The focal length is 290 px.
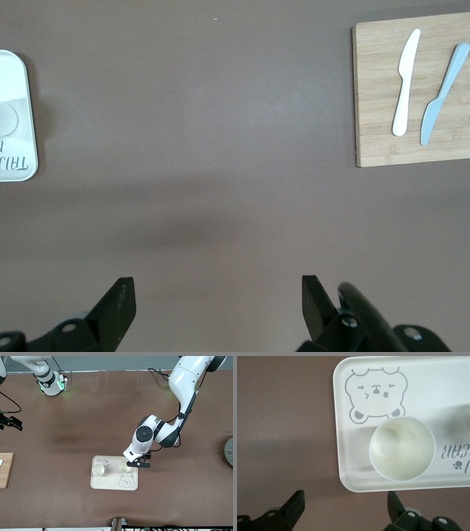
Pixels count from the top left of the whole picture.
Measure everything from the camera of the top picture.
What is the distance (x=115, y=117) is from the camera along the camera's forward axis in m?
0.492

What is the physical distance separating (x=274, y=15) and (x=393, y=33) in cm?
19.7

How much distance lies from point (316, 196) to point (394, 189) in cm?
14.1

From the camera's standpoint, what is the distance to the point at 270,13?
18.52 inches

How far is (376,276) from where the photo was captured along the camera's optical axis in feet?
1.752

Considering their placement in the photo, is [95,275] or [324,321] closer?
[324,321]

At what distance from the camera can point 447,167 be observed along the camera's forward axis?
1.662 feet

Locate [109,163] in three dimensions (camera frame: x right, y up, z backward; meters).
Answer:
(-0.226, 0.024, -0.503)

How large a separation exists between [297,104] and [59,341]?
0.465 meters

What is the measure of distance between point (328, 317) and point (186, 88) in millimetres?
445

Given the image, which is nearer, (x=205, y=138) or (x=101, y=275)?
(x=205, y=138)

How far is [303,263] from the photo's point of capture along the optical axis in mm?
529

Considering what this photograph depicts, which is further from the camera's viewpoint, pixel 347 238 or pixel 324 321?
pixel 347 238

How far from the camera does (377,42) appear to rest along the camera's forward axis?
464mm

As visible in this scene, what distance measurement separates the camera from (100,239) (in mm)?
522

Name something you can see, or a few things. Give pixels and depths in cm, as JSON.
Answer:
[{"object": "tray", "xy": [22, 147], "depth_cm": 49.6}, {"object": "cutting board", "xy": [374, 110], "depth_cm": 47.9}]

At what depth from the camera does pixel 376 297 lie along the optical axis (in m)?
0.540

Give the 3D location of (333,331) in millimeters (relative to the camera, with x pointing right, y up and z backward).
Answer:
(34, -55, -100)
